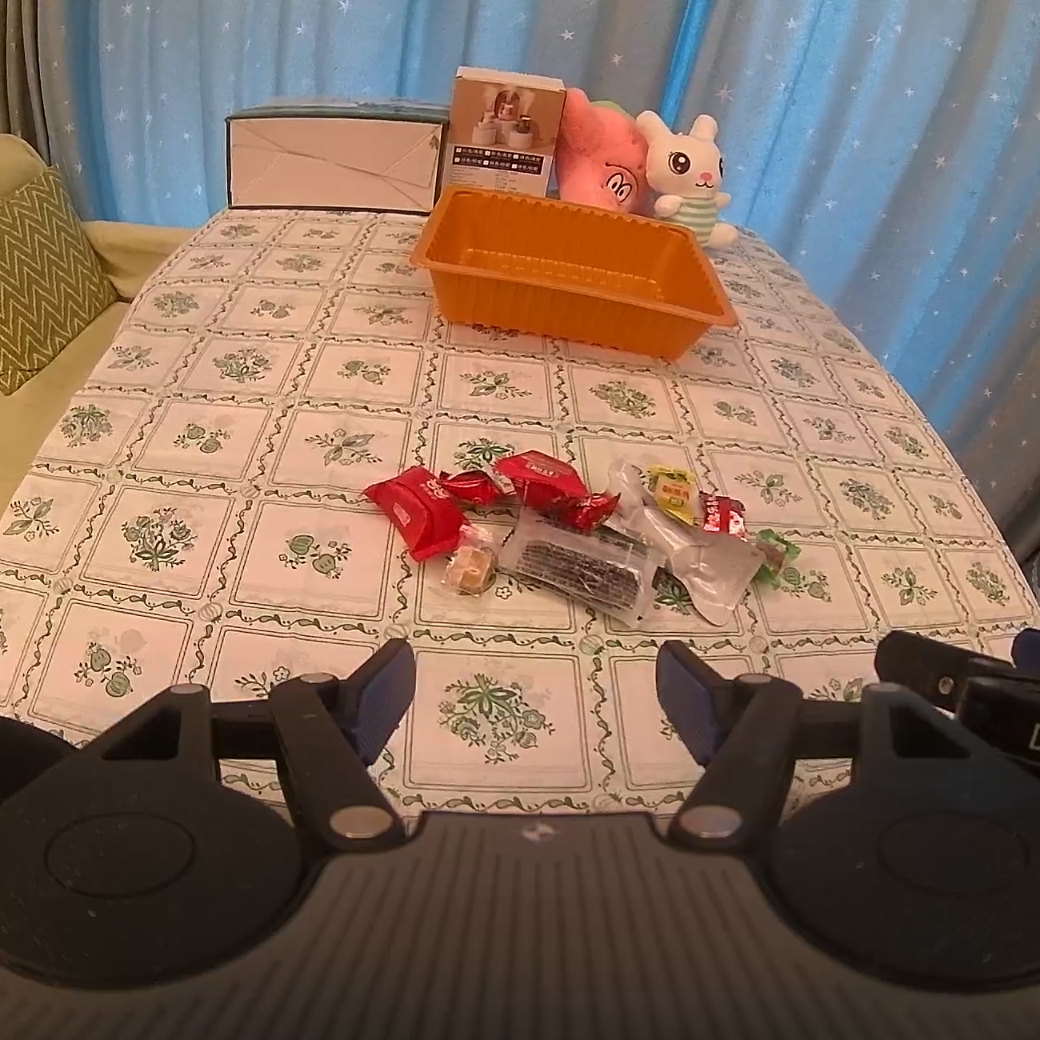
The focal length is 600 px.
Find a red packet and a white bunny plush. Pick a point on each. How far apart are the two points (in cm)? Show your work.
Red packet: pixel (416, 503), depth ≈ 32.5 cm
White bunny plush: pixel (682, 164), depth ≈ 63.9 cm
Difference across the image ≈ 49.0 cm
Depth difference = 63.9 - 32.5 = 31.4 cm
Total distance = sqrt(difference across the image^2 + depth difference^2) = sqrt(49.0^2 + 31.4^2) = 58.2 cm
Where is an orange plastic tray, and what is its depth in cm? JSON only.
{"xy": [522, 243], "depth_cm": 60.0}
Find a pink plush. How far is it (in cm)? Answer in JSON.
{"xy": [602, 150], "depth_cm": 65.8}
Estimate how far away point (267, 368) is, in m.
0.42
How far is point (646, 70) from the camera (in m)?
0.71
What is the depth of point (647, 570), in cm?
32.7
